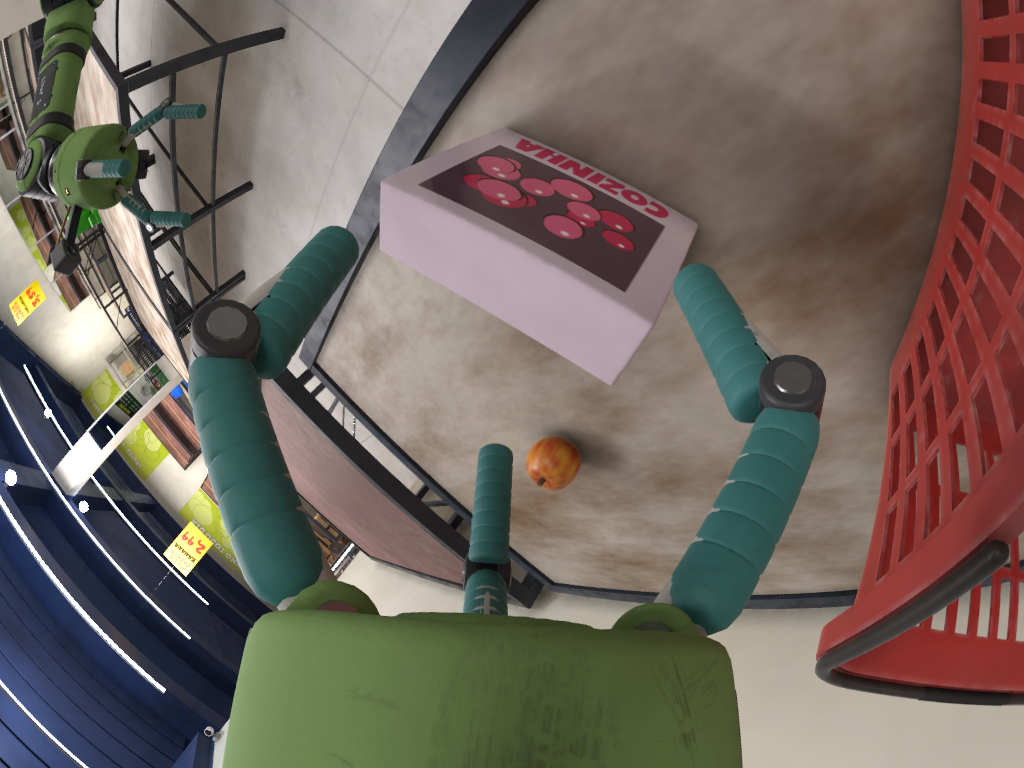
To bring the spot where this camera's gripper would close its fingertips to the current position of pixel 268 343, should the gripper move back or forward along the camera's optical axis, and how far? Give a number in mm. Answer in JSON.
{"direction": "back", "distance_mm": 60}

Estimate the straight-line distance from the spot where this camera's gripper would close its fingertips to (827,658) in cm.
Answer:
22.2

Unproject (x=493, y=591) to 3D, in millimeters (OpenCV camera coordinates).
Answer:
(-6, 64, 120)

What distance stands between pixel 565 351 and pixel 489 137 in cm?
18.0

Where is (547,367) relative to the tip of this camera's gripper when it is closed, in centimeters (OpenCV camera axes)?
(4.1, -0.5, 34.4)

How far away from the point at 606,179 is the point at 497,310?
0.136 m

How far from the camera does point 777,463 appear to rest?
0.061 meters

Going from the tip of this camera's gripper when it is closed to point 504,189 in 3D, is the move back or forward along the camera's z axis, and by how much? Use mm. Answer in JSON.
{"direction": "forward", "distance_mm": 109}

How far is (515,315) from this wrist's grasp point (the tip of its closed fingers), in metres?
0.115

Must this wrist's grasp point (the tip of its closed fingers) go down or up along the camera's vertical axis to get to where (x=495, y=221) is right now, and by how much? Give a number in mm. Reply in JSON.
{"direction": "up", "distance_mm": 74}

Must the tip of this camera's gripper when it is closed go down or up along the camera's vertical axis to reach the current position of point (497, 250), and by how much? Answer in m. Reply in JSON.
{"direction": "up", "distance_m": 0.056}

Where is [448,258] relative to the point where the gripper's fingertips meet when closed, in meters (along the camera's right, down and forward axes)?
(-0.036, -0.059, 0.108)

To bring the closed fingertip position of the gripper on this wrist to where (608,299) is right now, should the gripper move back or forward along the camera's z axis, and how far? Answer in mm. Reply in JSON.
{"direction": "forward", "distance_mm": 71}

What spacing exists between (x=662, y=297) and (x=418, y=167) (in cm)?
16.6

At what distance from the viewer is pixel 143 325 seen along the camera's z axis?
4.036m

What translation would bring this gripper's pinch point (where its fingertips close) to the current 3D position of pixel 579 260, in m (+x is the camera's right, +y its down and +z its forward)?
(0.036, -0.050, 0.082)

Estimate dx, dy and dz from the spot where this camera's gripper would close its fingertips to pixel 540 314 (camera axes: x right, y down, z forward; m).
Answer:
(0.017, -0.024, 0.101)

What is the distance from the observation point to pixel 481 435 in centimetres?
66.0

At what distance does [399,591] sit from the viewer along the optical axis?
1789 mm

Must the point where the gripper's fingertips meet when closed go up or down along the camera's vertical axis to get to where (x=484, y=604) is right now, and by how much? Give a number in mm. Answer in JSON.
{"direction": "down", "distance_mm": 78}
